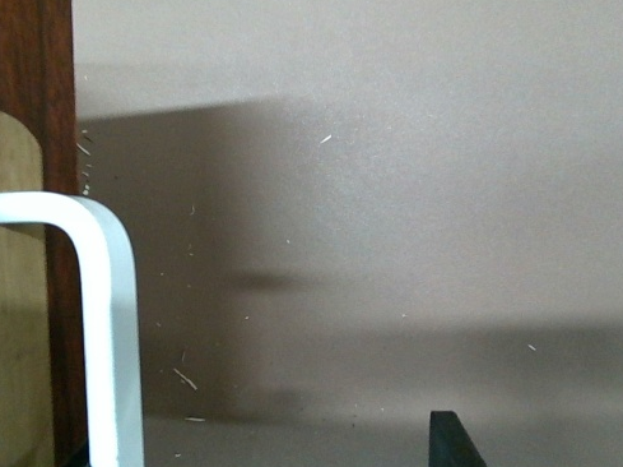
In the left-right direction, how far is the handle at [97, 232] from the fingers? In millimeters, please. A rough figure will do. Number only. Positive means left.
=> 39
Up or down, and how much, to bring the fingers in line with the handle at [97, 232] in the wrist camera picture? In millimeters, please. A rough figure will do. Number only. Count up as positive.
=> 69
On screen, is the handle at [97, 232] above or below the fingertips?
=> above
